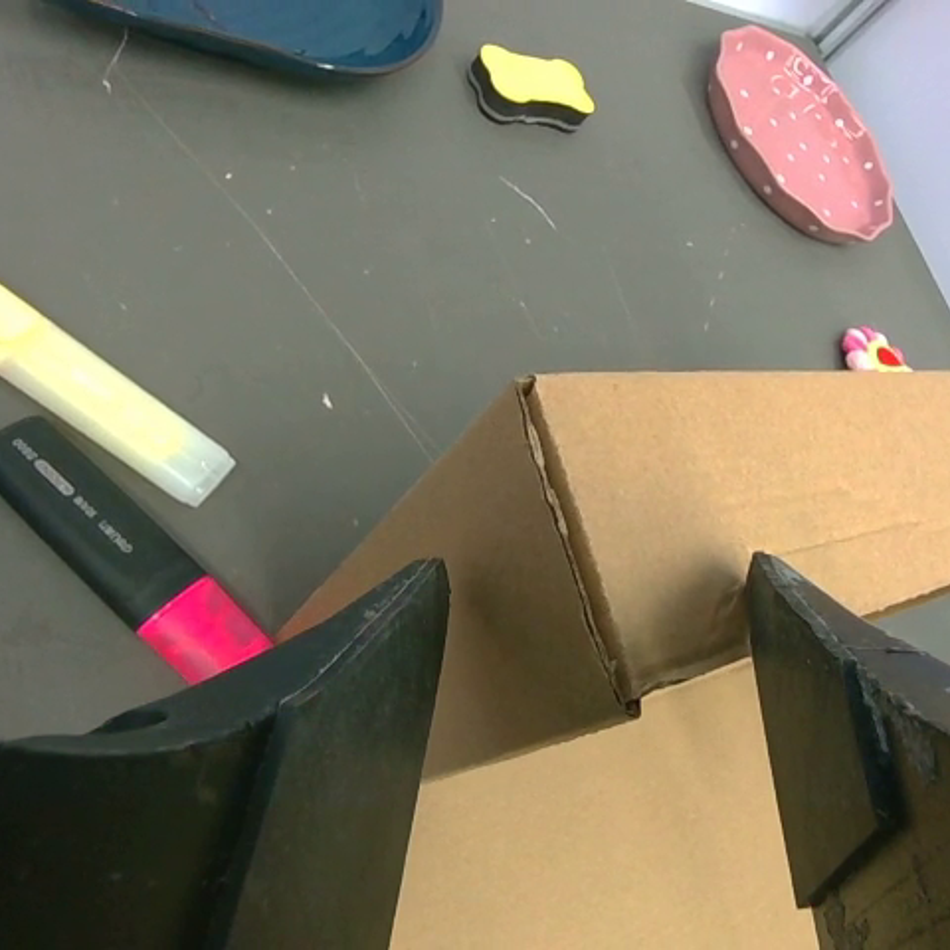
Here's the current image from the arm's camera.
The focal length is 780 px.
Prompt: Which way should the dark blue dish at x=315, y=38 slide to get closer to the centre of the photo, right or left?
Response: right

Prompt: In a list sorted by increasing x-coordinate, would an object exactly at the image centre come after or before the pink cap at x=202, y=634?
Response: after

